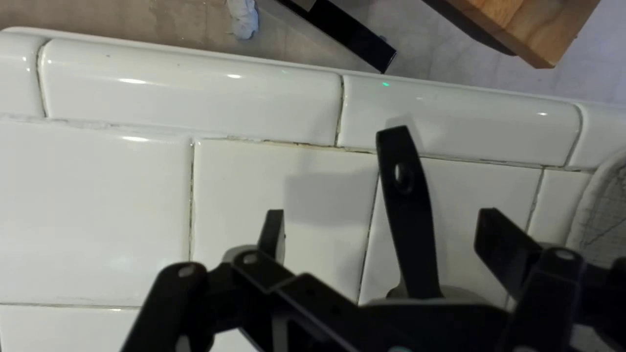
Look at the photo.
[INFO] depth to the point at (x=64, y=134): 19.3 centimeters
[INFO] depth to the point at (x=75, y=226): 20.8 centimeters
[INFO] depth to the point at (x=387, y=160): 16.6 centimeters
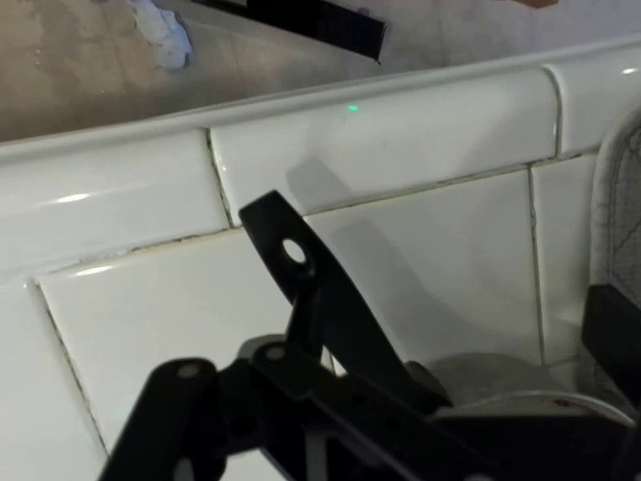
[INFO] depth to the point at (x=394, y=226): 22.4 centimeters
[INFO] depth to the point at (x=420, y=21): 106.2 centimeters
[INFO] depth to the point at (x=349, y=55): 109.3 centimeters
